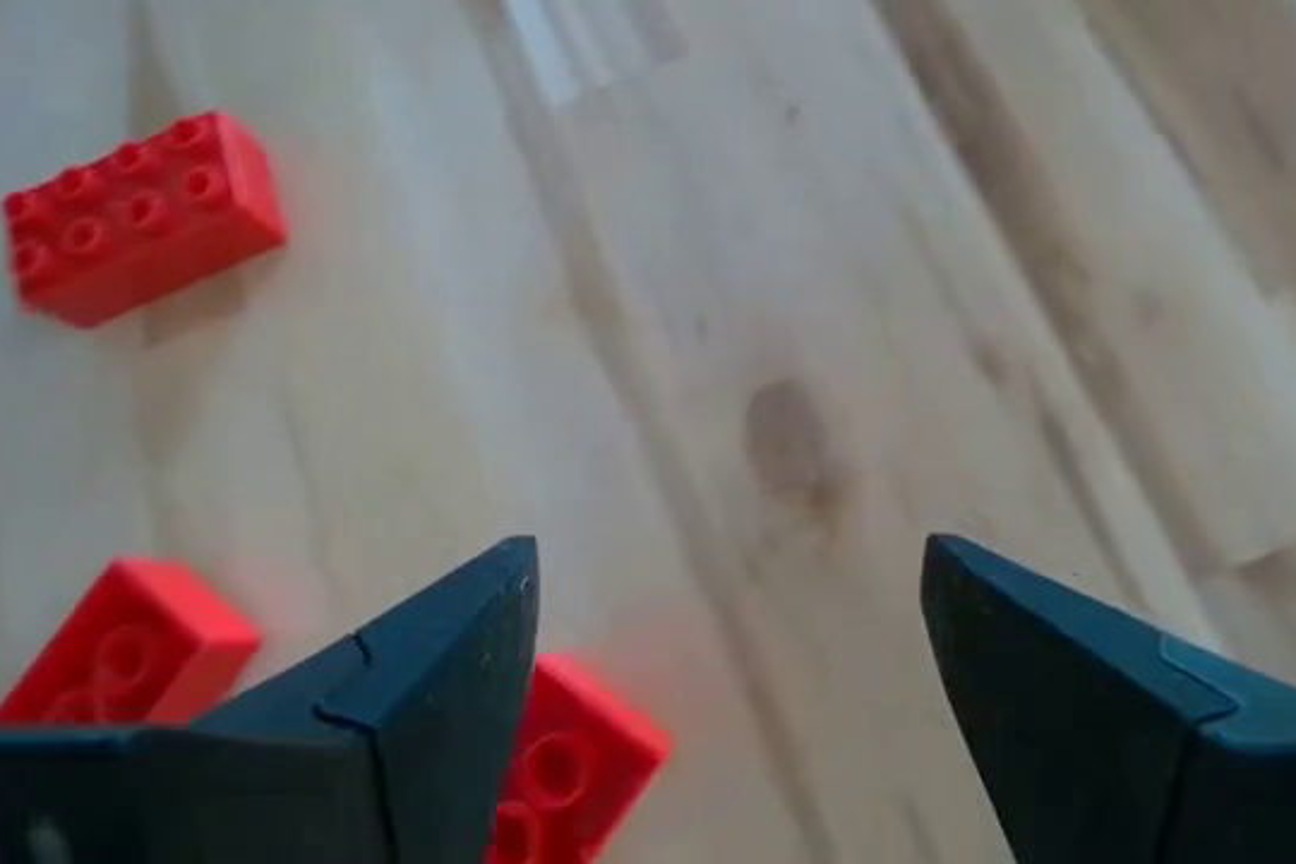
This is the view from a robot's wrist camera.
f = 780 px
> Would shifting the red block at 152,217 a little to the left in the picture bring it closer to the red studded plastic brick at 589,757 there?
no
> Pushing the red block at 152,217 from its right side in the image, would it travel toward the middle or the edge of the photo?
the edge
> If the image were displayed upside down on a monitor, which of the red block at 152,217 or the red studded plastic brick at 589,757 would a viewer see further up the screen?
the red studded plastic brick
